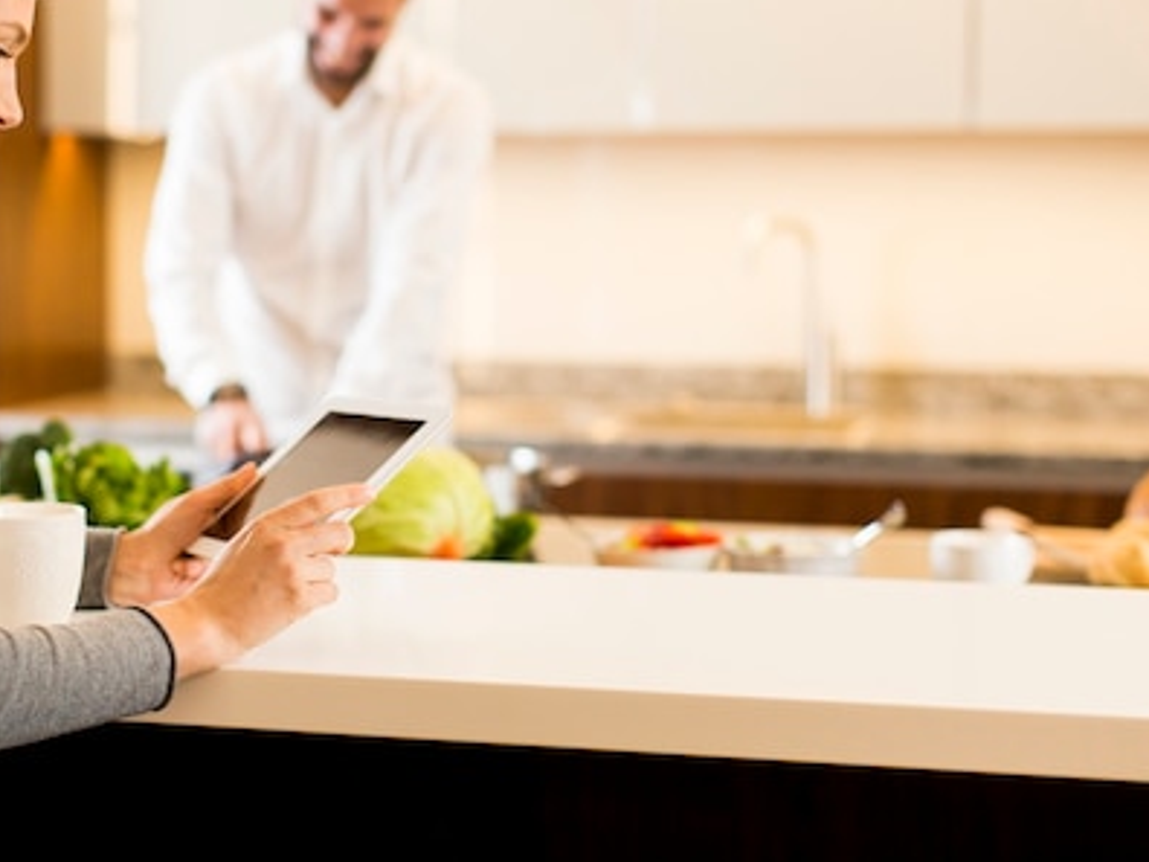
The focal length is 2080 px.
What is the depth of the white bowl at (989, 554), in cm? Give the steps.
Endpoints: (928, 553), (1035, 559)
Real size ≈ 10.9 cm
Apparent size = √((1035 − 928)² + (559 − 553)²) = 107 px
Distance = focal length × real size ÷ apparent size = 2080 × 10.9 ÷ 107 = 211.9 cm
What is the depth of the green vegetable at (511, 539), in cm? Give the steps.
Endpoints: (477, 556), (534, 556)
Real size ≈ 6.0 cm
Apparent size = 534 − 477 = 57 px
Distance = focal length × real size ÷ apparent size = 2080 × 6.0 ÷ 57 = 218.9 cm
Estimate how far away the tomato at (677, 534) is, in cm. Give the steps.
Endpoints: (632, 537), (722, 537)
Real size ≈ 9.4 cm
Apparent size = 722 − 632 = 90 px
Distance = focal length × real size ÷ apparent size = 2080 × 9.4 ÷ 90 = 217.2 cm
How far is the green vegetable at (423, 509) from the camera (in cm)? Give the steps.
Endpoints: (354, 519), (495, 519)
Real size ≈ 14.3 cm
Apparent size = 495 − 354 = 141 px
Distance = focal length × real size ÷ apparent size = 2080 × 14.3 ÷ 141 = 211.0 cm
